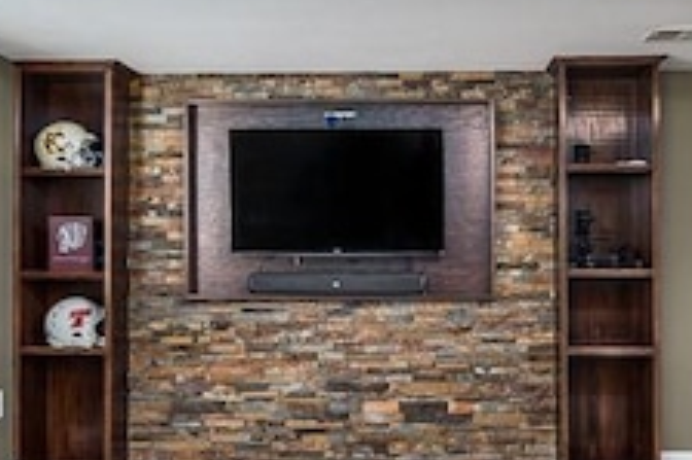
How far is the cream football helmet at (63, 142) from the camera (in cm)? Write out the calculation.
Opposite edges: (32, 145), (103, 145)
Real size: about 35.4 cm
Size in pixels = 103 - 32 = 71 px
Focal length: about 880 px
Distance = focal length * real size / size in pixels = 880 * 35.4 / 71 = 438.8 cm
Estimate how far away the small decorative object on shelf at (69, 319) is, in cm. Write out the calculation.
Opposite edges: (42, 322), (104, 322)
Real size: about 31.3 cm
Size in pixels = 104 - 42 = 62 px
Distance = focal length * real size / size in pixels = 880 * 31.3 / 62 = 444.3 cm
